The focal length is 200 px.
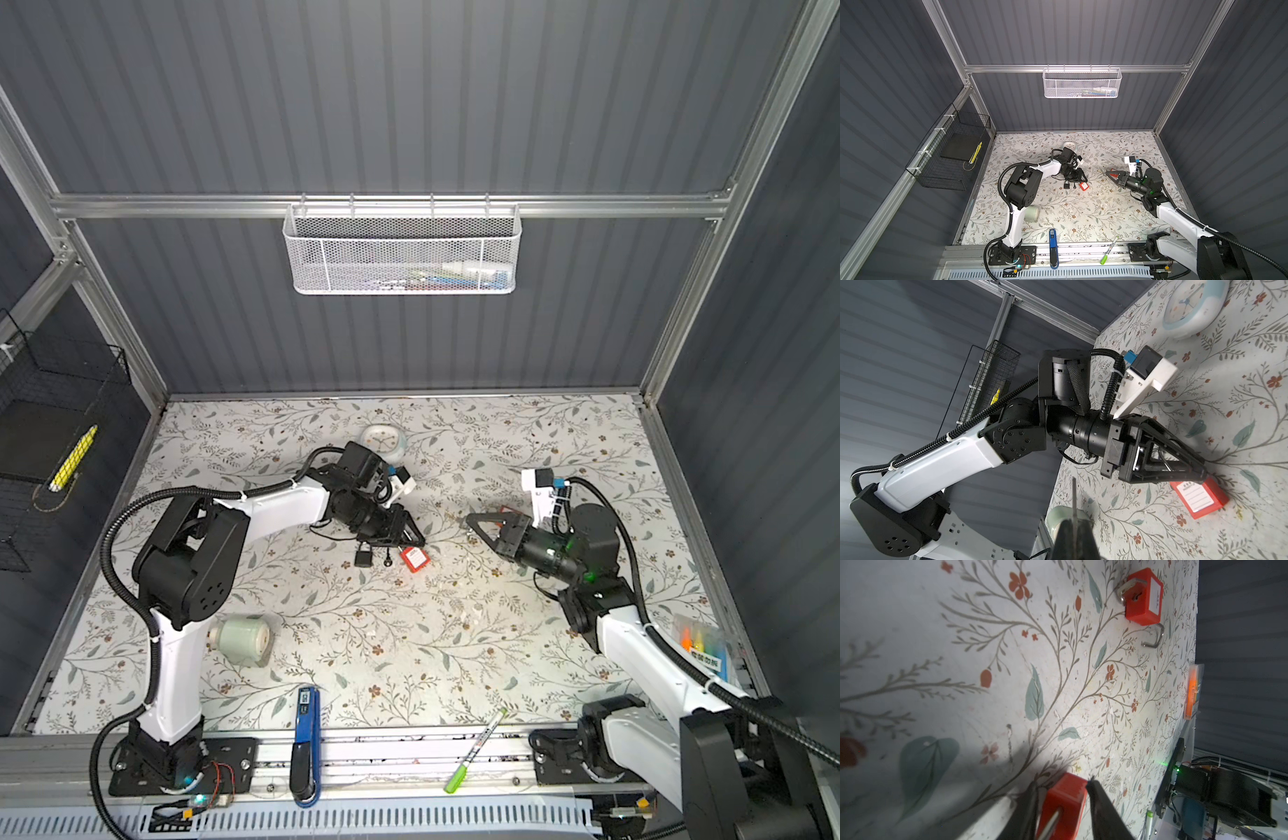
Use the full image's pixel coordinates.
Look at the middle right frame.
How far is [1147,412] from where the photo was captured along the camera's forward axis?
385 mm

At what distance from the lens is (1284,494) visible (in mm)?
170

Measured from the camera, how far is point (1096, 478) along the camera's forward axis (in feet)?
1.64

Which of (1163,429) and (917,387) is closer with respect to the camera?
(1163,429)

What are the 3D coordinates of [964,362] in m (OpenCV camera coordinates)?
(-0.354, -0.194, 0.752)

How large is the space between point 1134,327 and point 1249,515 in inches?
18.62

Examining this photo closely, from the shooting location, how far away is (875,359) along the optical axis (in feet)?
2.24

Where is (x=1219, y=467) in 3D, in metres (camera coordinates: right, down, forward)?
(0.183, 0.052, 0.230)

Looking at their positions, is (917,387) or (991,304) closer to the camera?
(917,387)

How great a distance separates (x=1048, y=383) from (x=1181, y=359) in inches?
9.51

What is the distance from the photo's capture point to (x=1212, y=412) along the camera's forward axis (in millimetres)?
256

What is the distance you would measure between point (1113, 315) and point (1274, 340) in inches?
23.70

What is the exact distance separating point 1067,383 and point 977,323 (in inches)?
26.34

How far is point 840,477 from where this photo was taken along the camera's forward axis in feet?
2.17

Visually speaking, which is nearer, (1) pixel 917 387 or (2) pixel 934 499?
(2) pixel 934 499

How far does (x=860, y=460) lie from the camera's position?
674mm

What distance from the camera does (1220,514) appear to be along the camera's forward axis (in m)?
0.21
